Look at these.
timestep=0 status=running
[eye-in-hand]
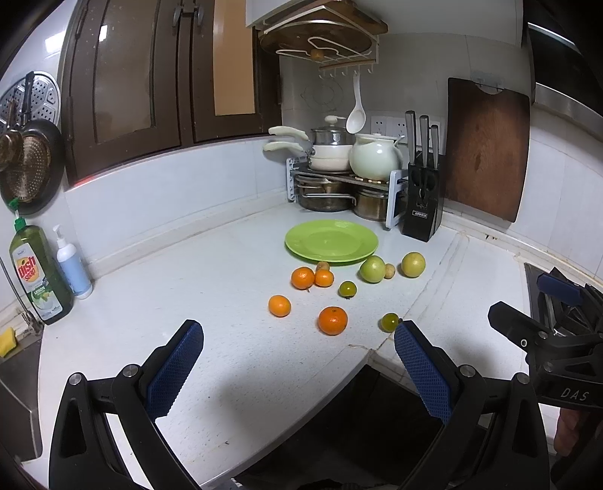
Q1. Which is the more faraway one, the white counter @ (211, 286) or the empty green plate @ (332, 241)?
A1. empty green plate

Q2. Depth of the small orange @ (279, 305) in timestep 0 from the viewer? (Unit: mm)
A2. 343

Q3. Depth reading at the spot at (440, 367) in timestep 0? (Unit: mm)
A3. 65

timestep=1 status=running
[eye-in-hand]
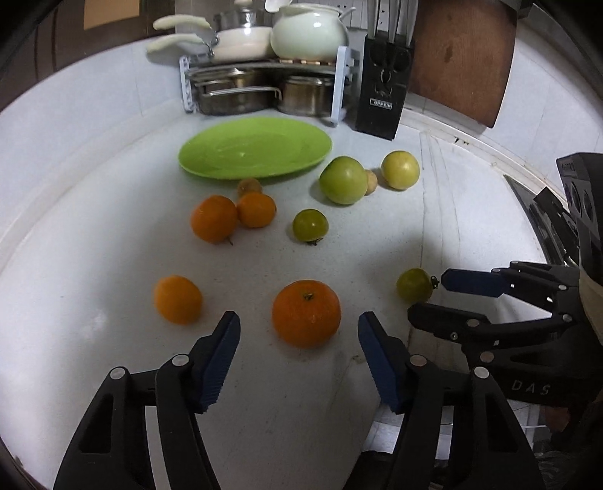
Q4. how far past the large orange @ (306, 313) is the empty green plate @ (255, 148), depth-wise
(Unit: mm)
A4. 191

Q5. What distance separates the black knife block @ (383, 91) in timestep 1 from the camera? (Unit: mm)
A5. 326

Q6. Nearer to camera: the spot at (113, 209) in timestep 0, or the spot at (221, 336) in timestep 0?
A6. spot at (221, 336) in timestep 0

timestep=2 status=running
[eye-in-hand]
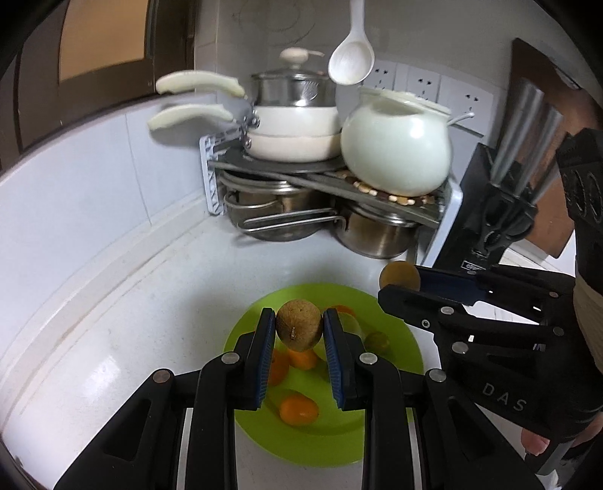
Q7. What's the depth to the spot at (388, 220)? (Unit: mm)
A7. 315

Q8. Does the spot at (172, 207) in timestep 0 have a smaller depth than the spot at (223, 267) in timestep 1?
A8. No

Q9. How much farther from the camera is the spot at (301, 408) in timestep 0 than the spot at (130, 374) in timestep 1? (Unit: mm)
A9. 161

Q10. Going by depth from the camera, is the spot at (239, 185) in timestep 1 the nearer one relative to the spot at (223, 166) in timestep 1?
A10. Yes

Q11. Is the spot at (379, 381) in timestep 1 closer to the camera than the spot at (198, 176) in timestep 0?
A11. Yes

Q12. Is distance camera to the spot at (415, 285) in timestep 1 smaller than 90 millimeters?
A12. No

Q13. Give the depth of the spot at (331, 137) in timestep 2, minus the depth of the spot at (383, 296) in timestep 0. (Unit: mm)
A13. -76

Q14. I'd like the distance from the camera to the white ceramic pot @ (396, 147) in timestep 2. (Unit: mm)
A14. 220

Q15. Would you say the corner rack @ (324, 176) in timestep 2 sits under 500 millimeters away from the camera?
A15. Yes

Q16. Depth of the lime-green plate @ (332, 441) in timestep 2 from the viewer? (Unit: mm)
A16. 162

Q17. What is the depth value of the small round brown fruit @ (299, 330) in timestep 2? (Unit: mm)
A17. 110

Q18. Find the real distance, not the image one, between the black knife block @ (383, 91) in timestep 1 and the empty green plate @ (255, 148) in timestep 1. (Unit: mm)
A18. 262

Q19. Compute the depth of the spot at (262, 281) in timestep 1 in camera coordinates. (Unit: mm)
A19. 171

